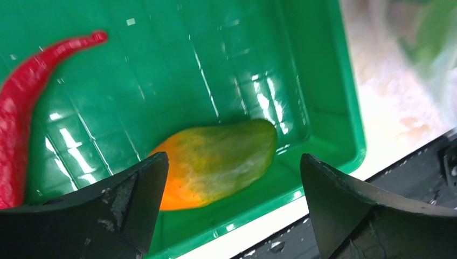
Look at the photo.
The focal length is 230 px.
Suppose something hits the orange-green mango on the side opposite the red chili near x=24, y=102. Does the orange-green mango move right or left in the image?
Left.
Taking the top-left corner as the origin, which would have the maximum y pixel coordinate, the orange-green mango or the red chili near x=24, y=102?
The orange-green mango.
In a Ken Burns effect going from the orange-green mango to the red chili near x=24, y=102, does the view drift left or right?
Left.
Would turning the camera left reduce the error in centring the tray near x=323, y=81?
No.
